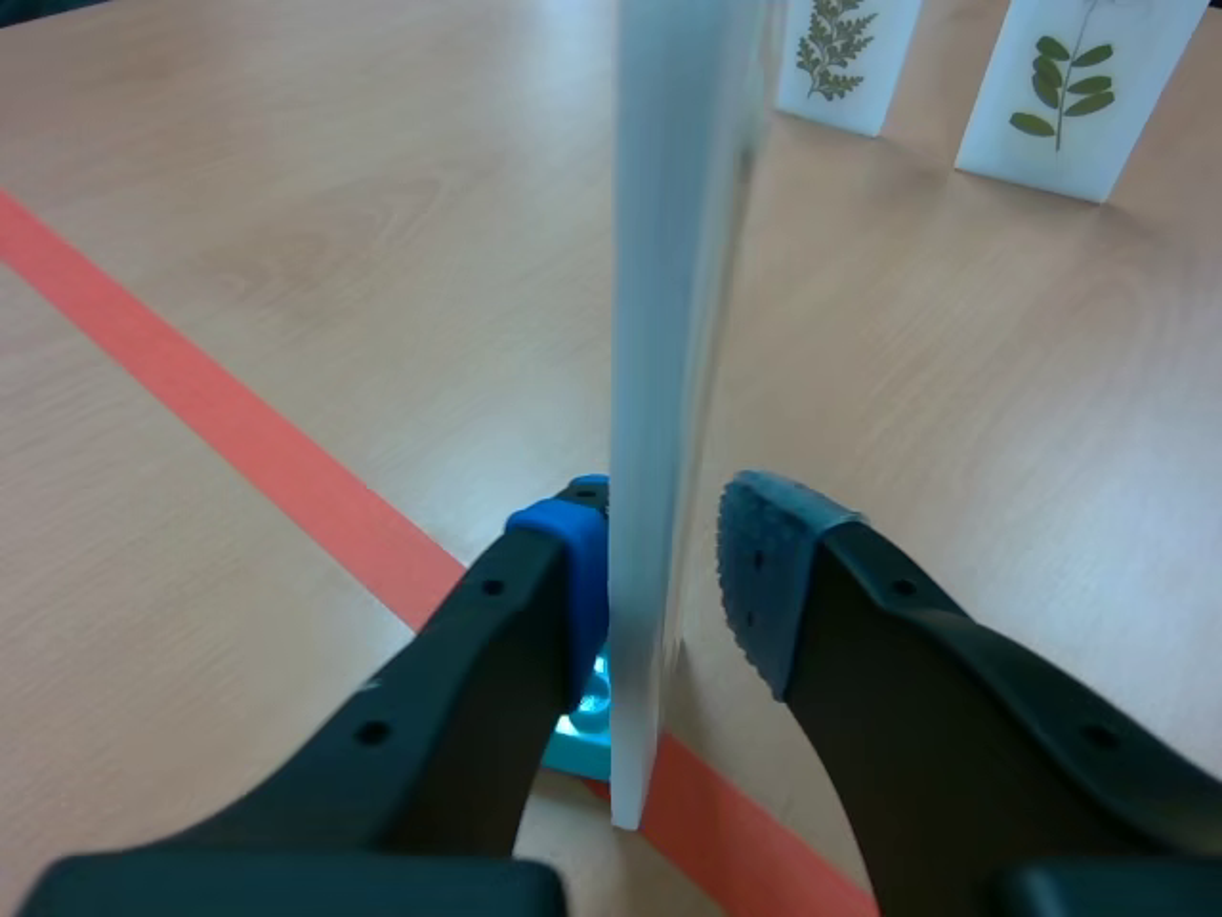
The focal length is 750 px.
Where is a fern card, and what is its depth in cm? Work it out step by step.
Position in the image: (846, 46)
Edges: (784, 56), (901, 68)
Size in pixels = sqrt((901 - 784)^2 + (68 - 56)^2) = 118 px
True size: about 5.1 cm
Depth = focal length * true size / size in pixels = 750 * 5.1 / 118 = 32.4 cm
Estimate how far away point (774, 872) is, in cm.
14.2
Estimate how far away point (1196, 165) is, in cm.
32.7
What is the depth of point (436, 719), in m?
0.077
